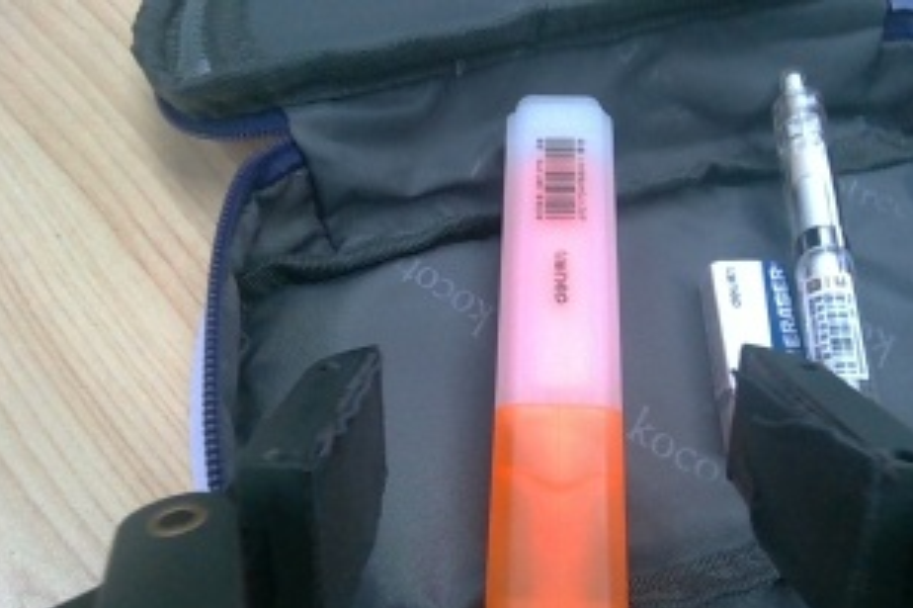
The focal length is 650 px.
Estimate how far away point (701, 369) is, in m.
0.144
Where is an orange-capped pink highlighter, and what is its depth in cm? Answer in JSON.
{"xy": [558, 478], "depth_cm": 9.7}
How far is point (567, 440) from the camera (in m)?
0.099
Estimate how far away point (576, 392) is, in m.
0.109
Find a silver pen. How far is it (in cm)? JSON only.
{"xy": [825, 259], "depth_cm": 13.5}
